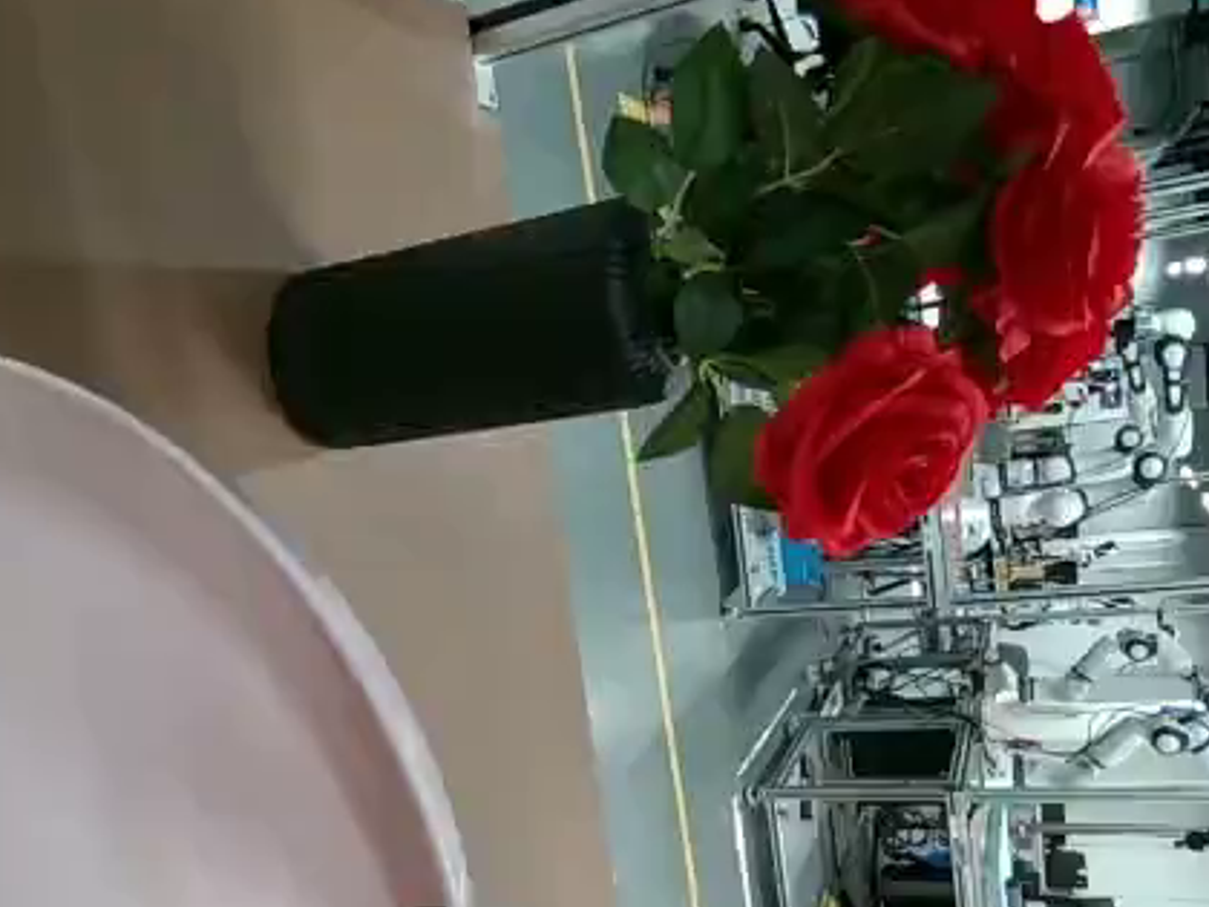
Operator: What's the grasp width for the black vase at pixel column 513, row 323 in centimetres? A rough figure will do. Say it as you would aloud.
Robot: nine centimetres
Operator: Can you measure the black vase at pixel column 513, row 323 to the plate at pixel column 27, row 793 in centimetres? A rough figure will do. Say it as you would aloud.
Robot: thirty-five centimetres
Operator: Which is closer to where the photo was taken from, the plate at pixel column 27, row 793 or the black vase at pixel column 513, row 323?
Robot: the plate
